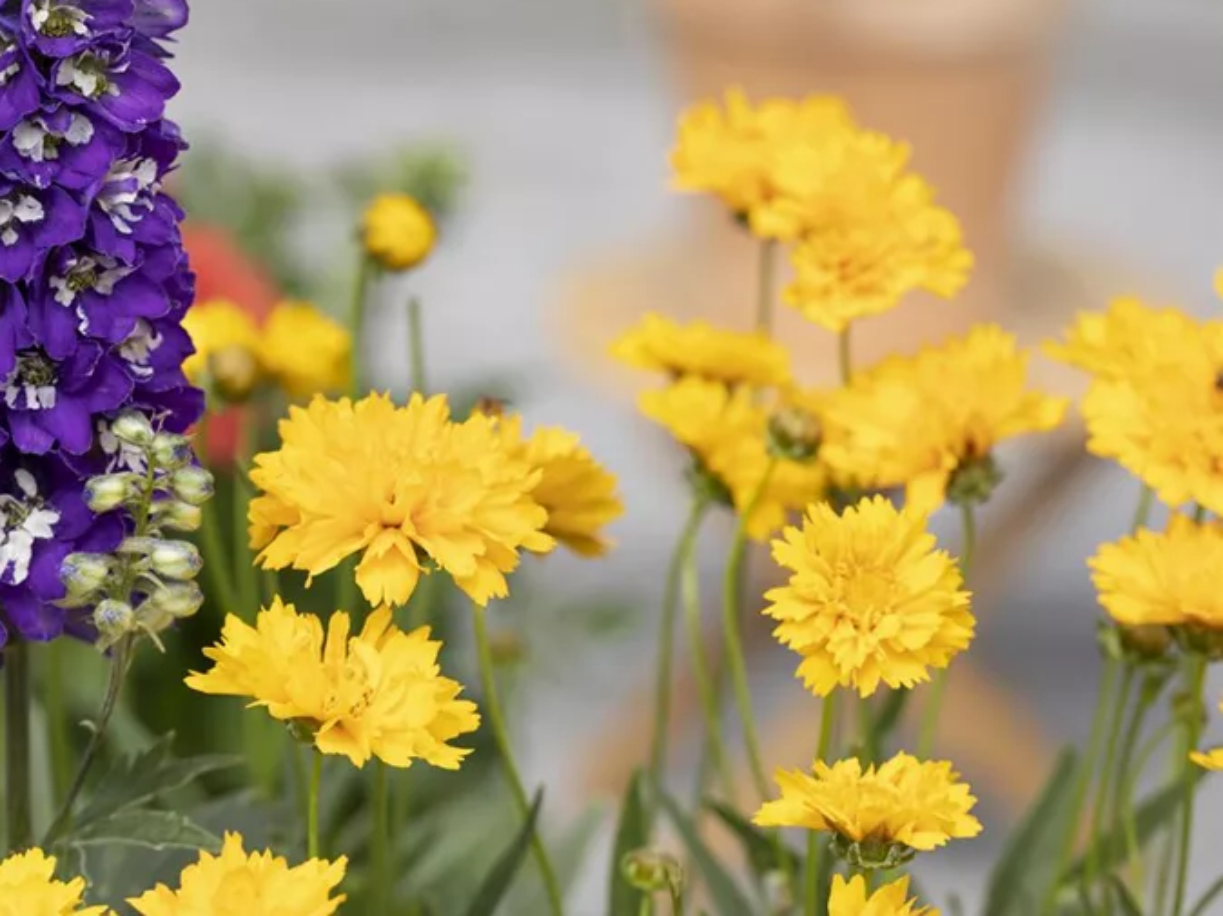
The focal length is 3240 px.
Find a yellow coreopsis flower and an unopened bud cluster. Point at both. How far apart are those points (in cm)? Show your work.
Yellow coreopsis flower: pixel (396, 497), depth ≈ 60.5 cm
Unopened bud cluster: pixel (149, 552), depth ≈ 60.5 cm
Gap across the image ≈ 4.7 cm
Depth gap = 60.5 − 60.5 = 0.0 cm
Straight-line distance = √(gap across the image² + depth gap²) = √(4.7² + 0.0²) = 4.7 cm
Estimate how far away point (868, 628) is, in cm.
60.4
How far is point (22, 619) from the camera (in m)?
0.622
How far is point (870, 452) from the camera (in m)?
0.667
